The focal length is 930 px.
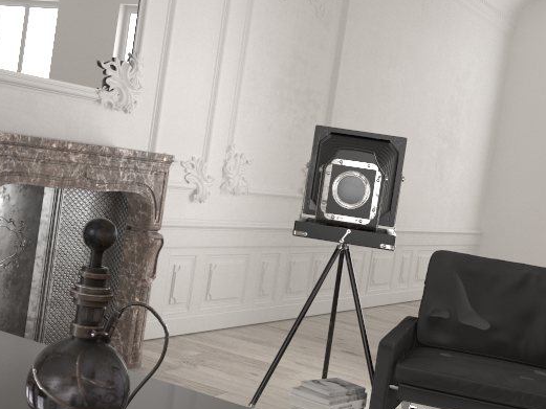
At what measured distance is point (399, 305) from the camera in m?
9.57

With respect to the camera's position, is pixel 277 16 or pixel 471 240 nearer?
pixel 277 16

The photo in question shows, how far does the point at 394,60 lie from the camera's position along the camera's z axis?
346 inches

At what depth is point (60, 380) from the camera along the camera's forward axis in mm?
1019

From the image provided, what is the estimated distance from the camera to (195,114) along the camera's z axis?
6.22m

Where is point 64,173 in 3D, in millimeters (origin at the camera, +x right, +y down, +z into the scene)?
(-1028, -155, 4574)

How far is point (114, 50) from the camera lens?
17.9 ft

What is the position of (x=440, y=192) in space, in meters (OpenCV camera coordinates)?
(1.88, -0.13, 10.36)

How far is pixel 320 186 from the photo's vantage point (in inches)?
184

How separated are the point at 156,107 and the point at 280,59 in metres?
1.51

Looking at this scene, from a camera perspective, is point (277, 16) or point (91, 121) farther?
point (277, 16)

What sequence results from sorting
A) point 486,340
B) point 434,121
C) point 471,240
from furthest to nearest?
point 471,240 > point 434,121 > point 486,340

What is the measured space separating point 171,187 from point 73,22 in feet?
4.53

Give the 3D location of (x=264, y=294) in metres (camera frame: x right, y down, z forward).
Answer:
(-0.07, 0.71, 7.33)

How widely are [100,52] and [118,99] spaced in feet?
1.00

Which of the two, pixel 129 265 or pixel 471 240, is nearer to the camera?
pixel 129 265

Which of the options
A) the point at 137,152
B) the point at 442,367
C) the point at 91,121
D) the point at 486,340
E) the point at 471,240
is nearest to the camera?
the point at 442,367

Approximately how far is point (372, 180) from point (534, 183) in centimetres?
739

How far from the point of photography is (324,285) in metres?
8.19

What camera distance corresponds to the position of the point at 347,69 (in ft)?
26.2

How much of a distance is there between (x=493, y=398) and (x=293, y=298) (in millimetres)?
3979

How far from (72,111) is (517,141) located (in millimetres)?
7618

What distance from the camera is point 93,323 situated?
1059mm
